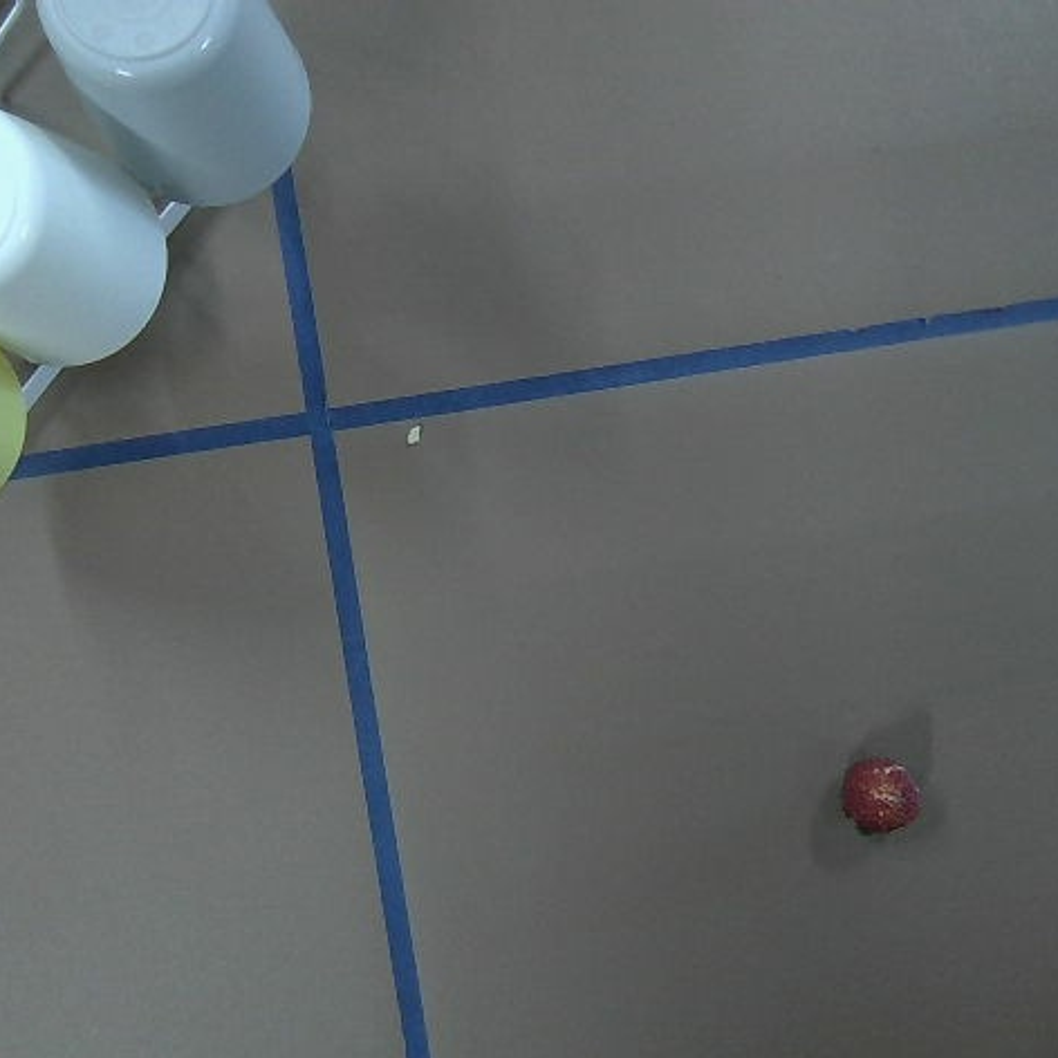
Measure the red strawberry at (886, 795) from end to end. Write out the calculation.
Real size ~ 3.0 cm
Opposite edges: (841, 795), (920, 795)
Apparent size = 920 - 841 = 79 px
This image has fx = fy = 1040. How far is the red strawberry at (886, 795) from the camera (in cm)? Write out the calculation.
Distance from the camera = focal length * real size / apparent size = 1040 * 3.0 / 79 = 39.5 cm
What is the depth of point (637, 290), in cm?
44.8
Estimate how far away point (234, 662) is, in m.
0.438
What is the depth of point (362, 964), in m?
0.437
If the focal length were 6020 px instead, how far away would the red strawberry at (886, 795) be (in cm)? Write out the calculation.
Distance from the camera = focal length * real size / apparent size = 6020 * 3.0 / 79 = 228.6 cm
